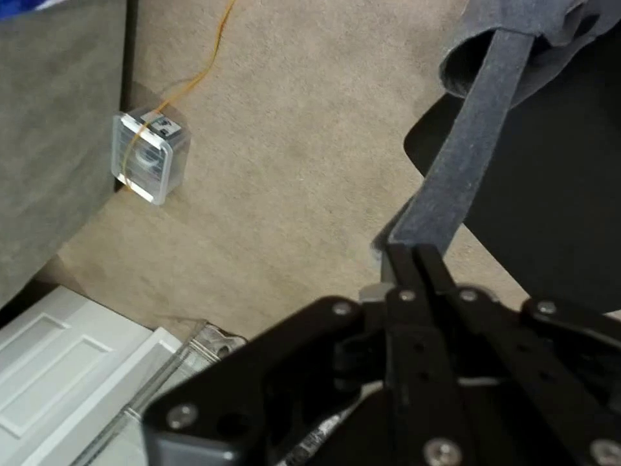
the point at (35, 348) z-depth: 2.7m
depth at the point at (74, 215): 1.7m
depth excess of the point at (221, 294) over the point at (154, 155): 0.5m
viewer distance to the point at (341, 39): 1.2m
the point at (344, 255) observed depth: 1.7m
